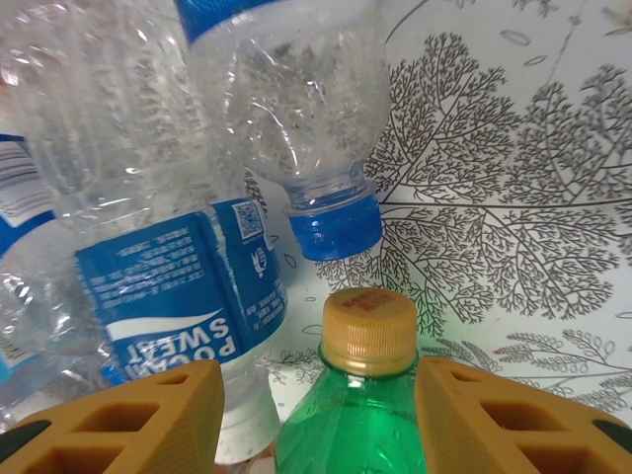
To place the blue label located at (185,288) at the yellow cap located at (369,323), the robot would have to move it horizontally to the right in the image.
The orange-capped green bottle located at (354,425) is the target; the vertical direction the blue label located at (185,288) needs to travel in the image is down.
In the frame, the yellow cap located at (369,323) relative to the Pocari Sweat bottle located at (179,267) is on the right.
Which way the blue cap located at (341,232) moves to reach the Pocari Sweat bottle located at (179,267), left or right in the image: left.
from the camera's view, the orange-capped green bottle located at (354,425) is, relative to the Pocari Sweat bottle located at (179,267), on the right.
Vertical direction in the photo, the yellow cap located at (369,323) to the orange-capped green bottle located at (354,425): down.
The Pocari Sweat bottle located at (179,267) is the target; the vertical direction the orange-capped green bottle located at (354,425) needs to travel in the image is up.
